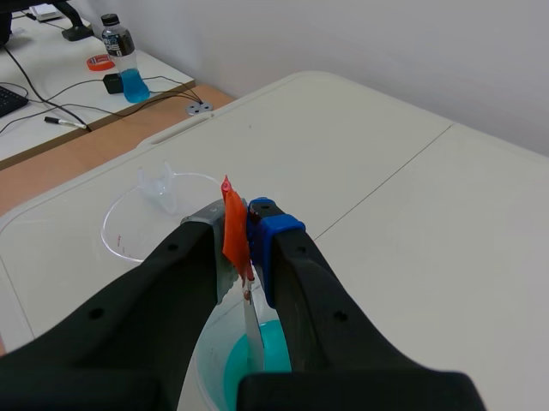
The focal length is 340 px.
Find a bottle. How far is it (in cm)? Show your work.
Position in the image: (117, 38)
Edges: (113, 62), (135, 53)
Apparent size = sqrt((135 - 113)^2 + (62 - 53)^2) = 24 px
True size: about 6.3 cm
Distance = focal length * true size / apparent size = 340 * 6.3 / 24 = 89.2 cm
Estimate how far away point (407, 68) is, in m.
0.54
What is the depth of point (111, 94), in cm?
97.3
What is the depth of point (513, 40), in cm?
42.4
